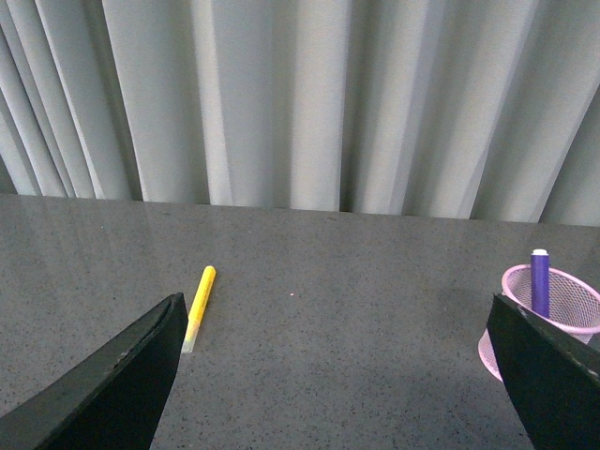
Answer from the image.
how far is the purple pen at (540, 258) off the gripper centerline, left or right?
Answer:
Right 23.2 cm.
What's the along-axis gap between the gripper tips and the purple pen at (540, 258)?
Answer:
22.9 cm.
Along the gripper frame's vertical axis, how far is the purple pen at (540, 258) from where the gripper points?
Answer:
Down 14.0 cm.
